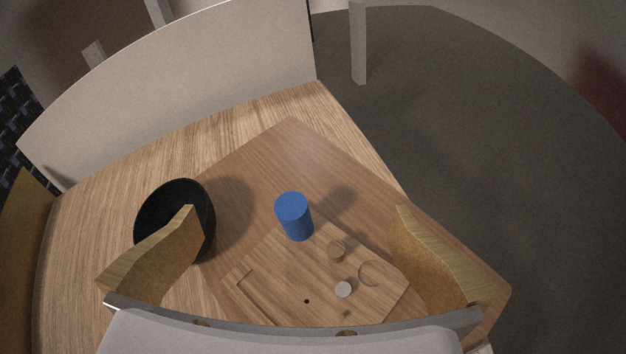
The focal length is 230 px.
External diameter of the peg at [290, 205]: 38 mm
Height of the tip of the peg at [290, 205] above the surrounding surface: 61 mm
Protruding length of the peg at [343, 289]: 13 mm
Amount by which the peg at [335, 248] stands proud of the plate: 25 mm
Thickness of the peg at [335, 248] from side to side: 22 mm
